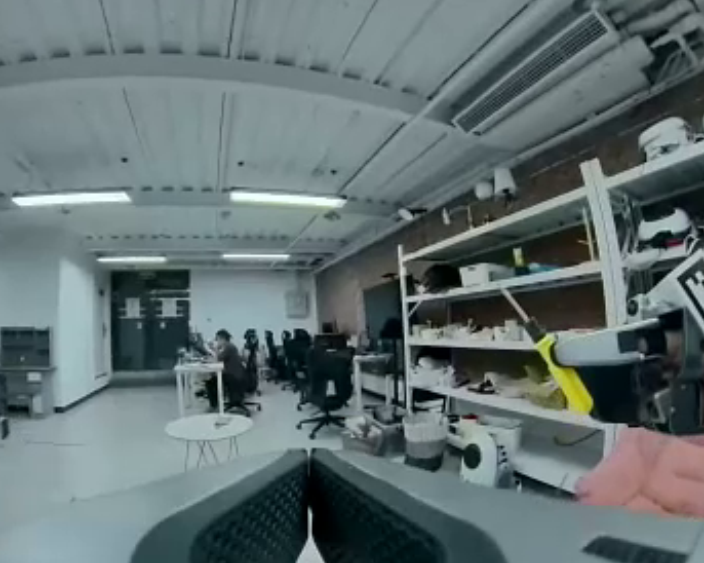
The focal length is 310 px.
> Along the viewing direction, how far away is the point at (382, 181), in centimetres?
380.1 cm.
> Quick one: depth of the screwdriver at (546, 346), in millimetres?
287 mm.
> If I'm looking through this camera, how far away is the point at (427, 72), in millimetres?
2050 mm.
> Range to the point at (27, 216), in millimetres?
2996 mm.
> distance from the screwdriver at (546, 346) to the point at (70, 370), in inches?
227.7 in.
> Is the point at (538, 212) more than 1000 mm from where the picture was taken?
Yes.
